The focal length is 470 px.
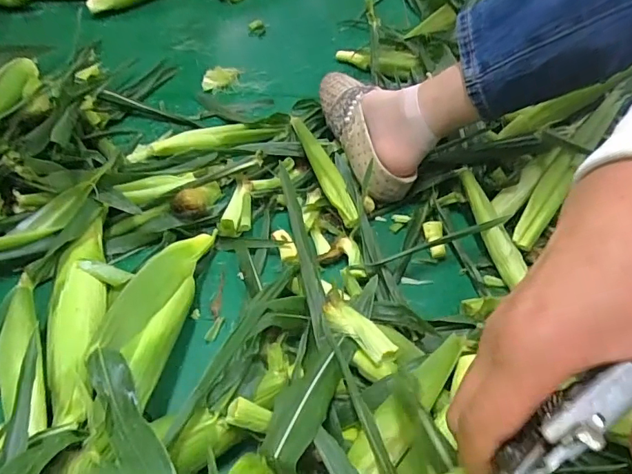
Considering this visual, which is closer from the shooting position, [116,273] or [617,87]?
[116,273]

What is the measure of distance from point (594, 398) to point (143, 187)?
56.7 centimetres

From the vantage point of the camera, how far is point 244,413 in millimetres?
390

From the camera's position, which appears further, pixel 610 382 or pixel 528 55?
pixel 528 55

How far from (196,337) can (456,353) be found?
0.273 meters

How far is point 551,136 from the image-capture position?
0.581m

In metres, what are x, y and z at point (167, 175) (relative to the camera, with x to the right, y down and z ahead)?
(-0.205, -0.085, 0.647)

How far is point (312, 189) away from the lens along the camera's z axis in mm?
637

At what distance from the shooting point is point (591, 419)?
170 mm

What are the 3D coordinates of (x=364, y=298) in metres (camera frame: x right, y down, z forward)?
(0.052, 0.065, 0.493)

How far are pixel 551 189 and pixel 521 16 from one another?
201 millimetres

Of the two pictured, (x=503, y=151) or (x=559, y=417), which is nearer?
(x=559, y=417)

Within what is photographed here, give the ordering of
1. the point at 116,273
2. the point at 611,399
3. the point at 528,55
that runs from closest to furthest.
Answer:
1. the point at 611,399
2. the point at 528,55
3. the point at 116,273

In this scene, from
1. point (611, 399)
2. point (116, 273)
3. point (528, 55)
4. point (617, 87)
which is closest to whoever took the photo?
point (611, 399)

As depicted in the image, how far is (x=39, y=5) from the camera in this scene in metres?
1.163

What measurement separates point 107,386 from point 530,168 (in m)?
0.529

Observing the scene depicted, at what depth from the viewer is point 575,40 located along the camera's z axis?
436 mm

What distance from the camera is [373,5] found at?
107.2cm

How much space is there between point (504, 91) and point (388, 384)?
1.082 feet

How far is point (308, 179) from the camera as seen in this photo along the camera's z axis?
64.9 cm

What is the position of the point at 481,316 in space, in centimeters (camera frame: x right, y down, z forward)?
(17.7, 8.5, 50.0)

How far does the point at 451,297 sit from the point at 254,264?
237 millimetres

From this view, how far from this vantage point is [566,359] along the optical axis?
0.576 feet
